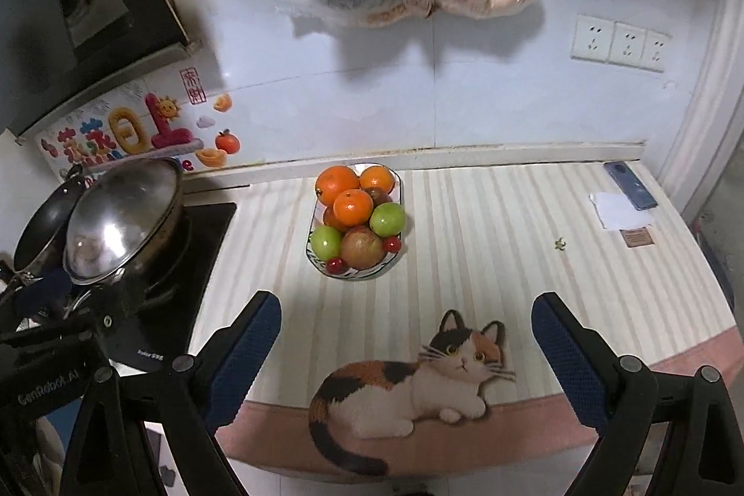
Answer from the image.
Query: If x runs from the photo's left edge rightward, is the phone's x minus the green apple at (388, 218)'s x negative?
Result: no
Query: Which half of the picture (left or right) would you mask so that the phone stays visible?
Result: left
